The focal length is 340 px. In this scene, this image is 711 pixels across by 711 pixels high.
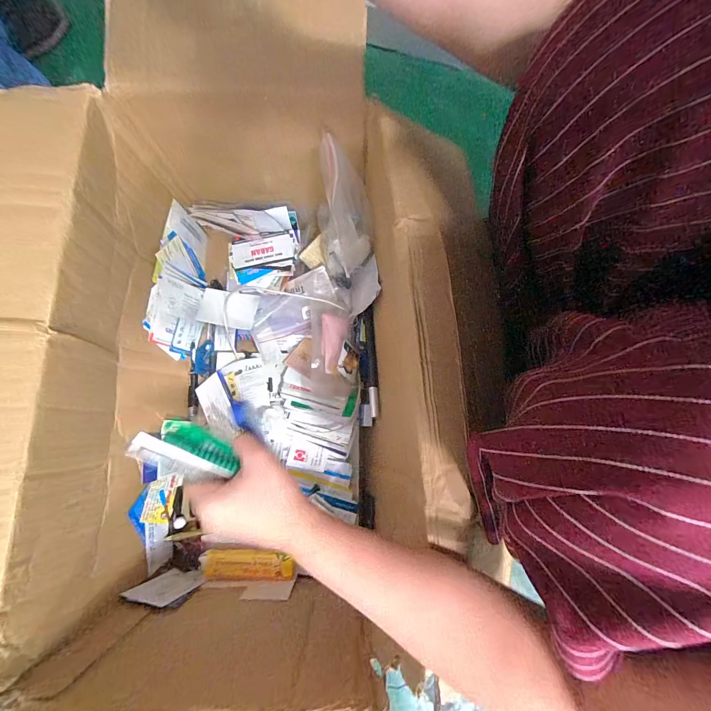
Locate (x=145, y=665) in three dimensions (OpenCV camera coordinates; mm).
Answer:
(-168, 248, 274)

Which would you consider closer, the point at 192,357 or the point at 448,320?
the point at 448,320

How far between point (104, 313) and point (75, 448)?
0.14 metres

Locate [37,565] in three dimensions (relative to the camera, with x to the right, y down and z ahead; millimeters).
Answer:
(-256, 169, 275)

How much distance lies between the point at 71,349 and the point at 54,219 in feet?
0.37

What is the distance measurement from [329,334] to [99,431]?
0.27 meters

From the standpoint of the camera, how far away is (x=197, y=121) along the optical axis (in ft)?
1.15

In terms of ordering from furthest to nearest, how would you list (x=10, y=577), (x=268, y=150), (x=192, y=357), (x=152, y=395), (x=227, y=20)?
(x=192, y=357), (x=152, y=395), (x=268, y=150), (x=227, y=20), (x=10, y=577)

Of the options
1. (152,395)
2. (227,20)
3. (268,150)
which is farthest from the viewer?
(152,395)

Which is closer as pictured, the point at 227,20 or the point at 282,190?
the point at 227,20

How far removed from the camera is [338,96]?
33.4 cm

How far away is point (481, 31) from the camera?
0.747ft

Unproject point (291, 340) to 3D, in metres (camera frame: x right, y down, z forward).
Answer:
(-0.095, -0.022, 0.510)

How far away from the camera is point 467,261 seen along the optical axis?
302 millimetres

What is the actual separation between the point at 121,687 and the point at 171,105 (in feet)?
1.62

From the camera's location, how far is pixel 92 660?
0.28 meters

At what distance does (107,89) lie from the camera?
314mm

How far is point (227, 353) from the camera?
50.5 cm

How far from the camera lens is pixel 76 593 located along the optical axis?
0.32m

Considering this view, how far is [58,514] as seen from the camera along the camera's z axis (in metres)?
0.29

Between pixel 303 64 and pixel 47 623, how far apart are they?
538 millimetres

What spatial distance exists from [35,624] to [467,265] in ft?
1.51

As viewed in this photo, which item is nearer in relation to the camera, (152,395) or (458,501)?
(458,501)
